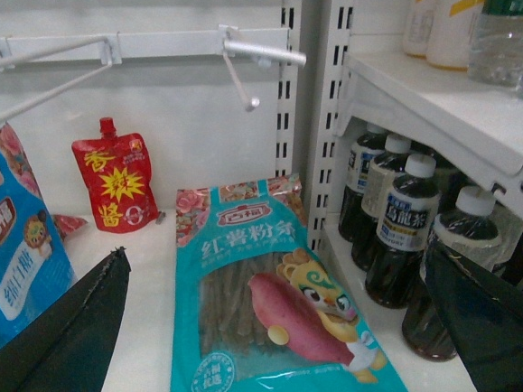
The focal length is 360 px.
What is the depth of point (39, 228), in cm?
35.4
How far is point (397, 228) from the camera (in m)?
0.427
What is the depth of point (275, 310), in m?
0.361
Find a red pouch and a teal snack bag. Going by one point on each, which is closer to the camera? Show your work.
Red pouch: at (116, 185), depth: about 52.2 cm
Teal snack bag: at (275, 312), depth: about 36.0 cm
Depths: 36.0 < 52.2
Answer: teal snack bag
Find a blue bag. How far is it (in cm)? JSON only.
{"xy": [0, 238], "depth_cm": 29.8}
